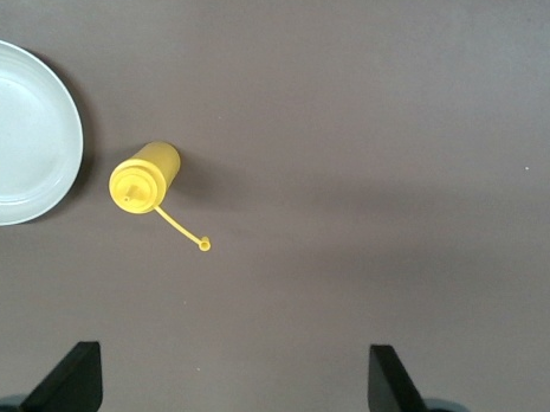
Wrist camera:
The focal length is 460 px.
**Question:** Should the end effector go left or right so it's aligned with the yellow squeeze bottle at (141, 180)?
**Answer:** My answer: left.

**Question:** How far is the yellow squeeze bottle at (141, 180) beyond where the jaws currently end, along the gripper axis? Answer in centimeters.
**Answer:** 22.0 cm.

